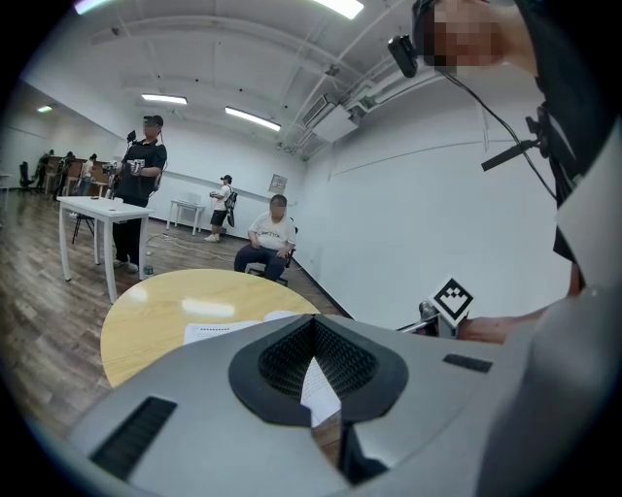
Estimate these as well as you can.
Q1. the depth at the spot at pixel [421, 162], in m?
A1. 1.274

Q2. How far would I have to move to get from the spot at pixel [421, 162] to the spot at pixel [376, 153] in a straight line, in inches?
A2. 32.2

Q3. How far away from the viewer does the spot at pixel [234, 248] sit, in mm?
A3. 3207

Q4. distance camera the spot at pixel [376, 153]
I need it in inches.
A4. 74.9

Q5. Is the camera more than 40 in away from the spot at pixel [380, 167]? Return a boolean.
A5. True

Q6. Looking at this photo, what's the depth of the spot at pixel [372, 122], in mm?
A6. 2055

